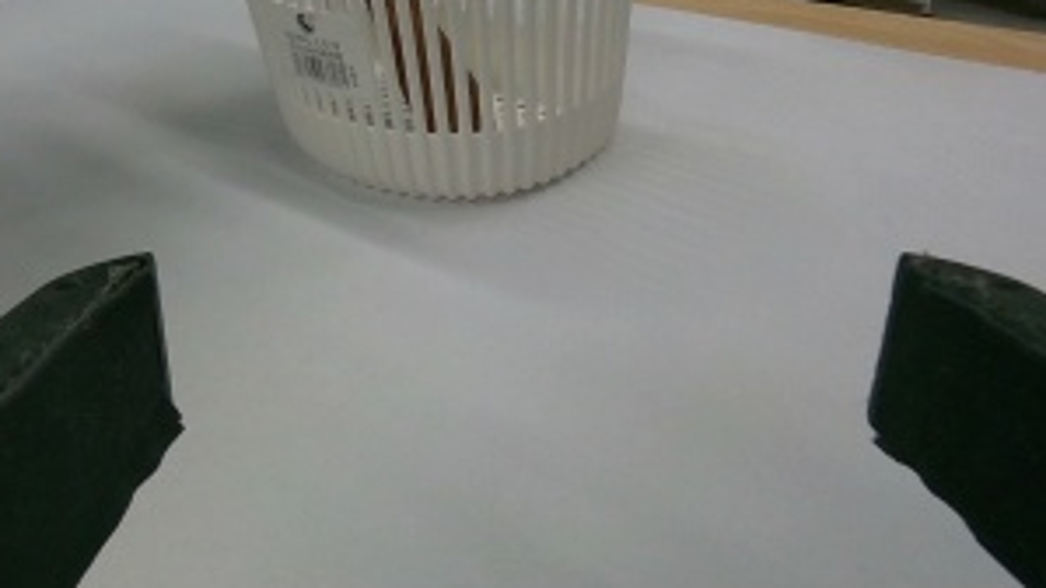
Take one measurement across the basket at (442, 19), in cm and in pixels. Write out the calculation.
Real size ≈ 13.3 cm
Edges: (254, 18), (628, 2)
Size in pixels = √((628 - 254)² + (18 - 2)²) = 374 px
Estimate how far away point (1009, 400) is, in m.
0.074
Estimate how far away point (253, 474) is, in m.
0.196
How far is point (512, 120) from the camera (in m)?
0.265
